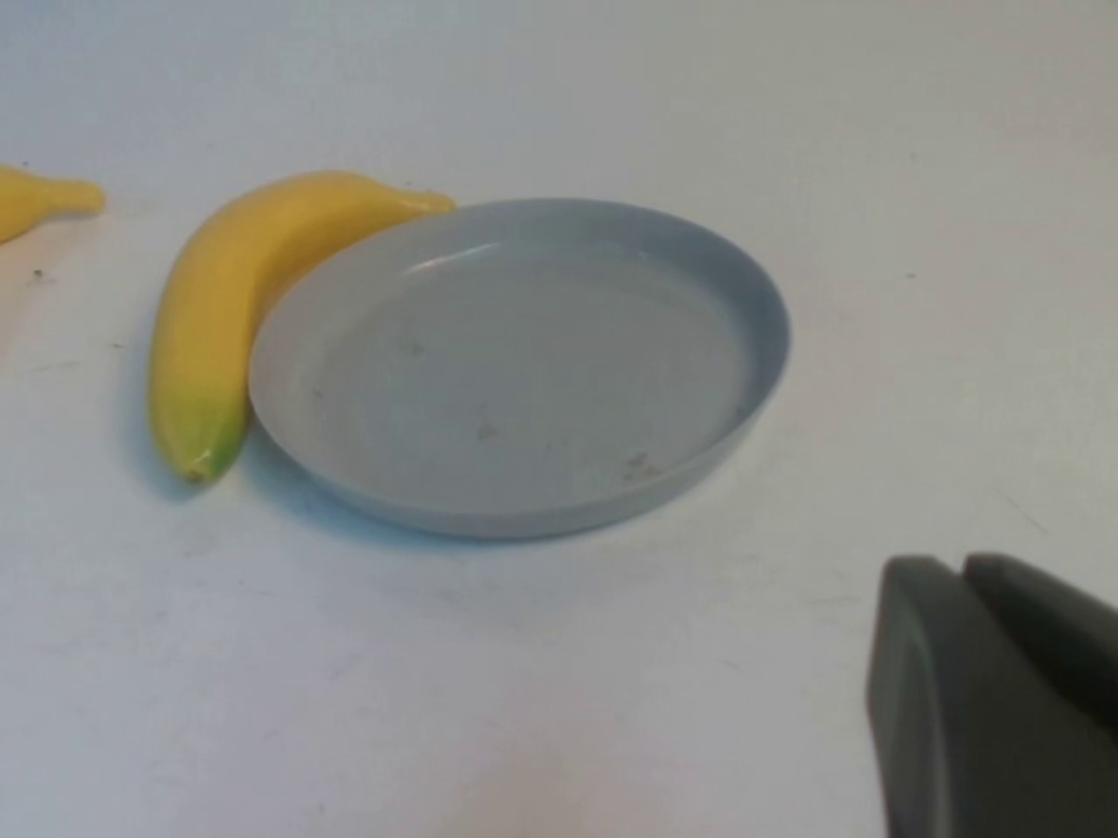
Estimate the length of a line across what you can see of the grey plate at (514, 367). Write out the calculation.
True size: about 17.7 cm
Opposite edges: (252, 368), (781, 368)
Size in the image = 781 - 252 = 529 px
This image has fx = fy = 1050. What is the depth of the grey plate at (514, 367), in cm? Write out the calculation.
Depth = focal length * true size / size in the image = 1050 * 17.7 / 529 = 35.1 cm
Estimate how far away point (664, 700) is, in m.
0.265
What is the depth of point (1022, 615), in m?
0.099
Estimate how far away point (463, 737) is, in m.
0.259
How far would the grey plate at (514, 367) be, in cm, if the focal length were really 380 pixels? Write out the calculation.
Depth = focal length * true size / size in the image = 380 * 17.7 / 529 = 12.7 cm
